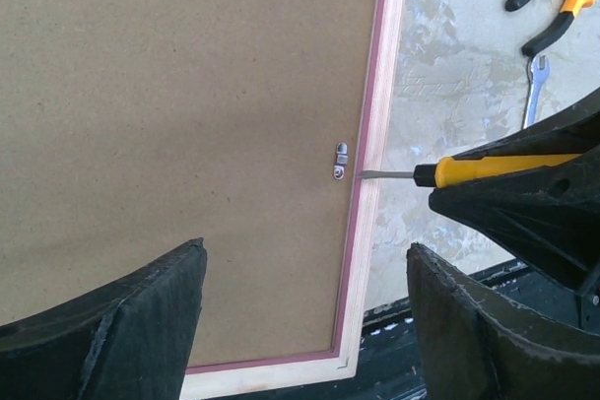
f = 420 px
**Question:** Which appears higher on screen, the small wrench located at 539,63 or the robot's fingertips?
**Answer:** In the image, the small wrench located at 539,63 appears higher than the robot's fingertips.

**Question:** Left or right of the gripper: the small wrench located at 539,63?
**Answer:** Right.

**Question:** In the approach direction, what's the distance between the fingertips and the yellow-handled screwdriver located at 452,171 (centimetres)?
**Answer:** About 6.1 centimetres, forward only.

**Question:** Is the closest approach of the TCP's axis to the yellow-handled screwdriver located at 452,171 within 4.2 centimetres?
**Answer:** no

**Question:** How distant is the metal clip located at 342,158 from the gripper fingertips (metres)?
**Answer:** Distance is 0.125 metres.

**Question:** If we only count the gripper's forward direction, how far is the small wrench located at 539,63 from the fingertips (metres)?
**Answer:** 0.237 metres along the approach axis.

